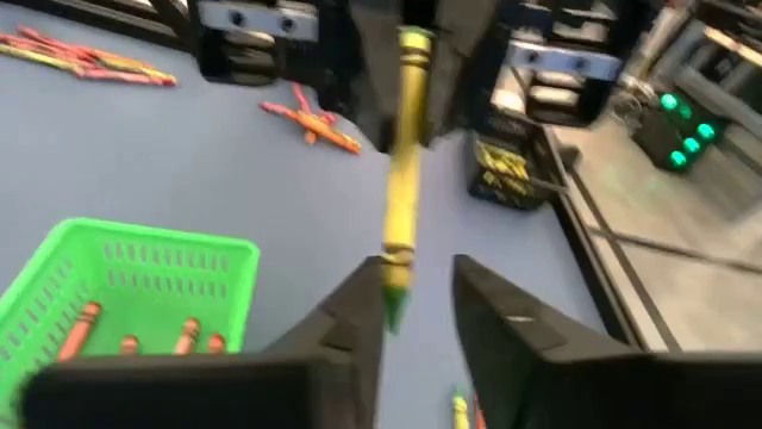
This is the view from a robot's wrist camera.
[request] Is the green tray seen at <162, 275> closer to the image's left edge than to its right edge?
[reply] yes
[request] Going by the picture, should the green tray seen at <162, 275> be shifted left or right to make it more off-centre?
[reply] left
